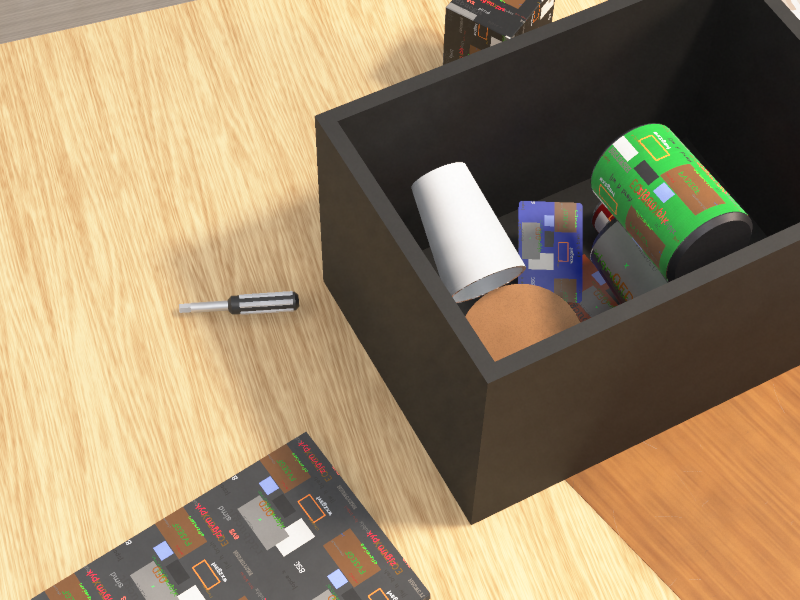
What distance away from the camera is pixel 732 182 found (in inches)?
54.09

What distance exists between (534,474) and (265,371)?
0.809ft

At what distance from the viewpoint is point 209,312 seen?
1310 mm

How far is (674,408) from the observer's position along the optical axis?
1222 millimetres

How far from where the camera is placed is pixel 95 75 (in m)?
1.455

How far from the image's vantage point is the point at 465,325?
3.426 ft

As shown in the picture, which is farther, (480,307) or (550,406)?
(480,307)

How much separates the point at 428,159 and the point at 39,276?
0.358m

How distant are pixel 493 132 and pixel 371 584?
14.82 inches

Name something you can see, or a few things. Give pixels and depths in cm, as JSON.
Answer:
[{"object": "card", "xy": [552, 247], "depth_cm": 129.0}, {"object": "cup", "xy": [464, 233], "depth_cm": 117.5}]

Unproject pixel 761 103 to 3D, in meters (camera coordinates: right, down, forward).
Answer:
(0.301, -0.163, 1.278)

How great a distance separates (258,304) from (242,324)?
0.023 meters

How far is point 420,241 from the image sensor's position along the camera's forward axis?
1.331 m

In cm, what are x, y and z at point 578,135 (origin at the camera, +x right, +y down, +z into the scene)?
(15.4, -14.2, 132.3)

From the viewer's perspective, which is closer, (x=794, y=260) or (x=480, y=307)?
(x=794, y=260)

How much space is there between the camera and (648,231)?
1.111 m

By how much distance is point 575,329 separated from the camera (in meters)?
1.043
